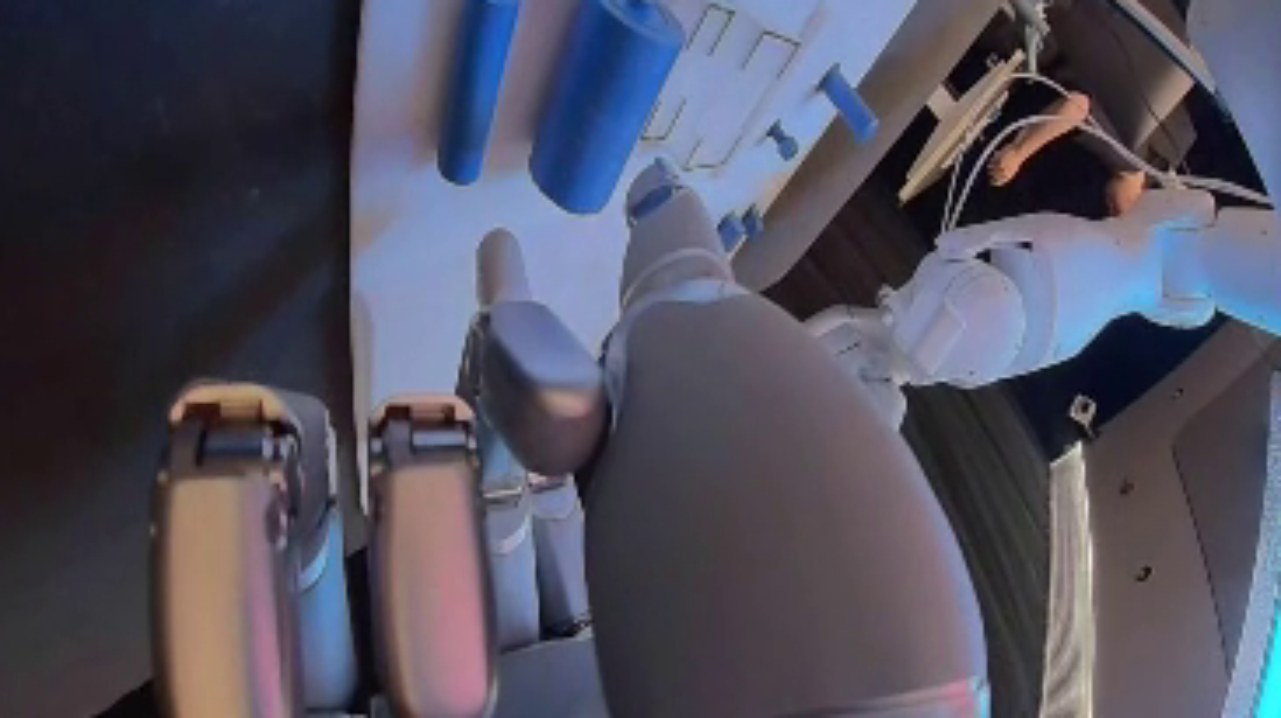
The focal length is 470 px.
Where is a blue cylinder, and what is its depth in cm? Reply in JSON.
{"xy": [621, 47], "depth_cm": 11.9}
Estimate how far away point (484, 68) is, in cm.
11.3
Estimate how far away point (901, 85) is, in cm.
43.8
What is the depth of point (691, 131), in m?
0.20
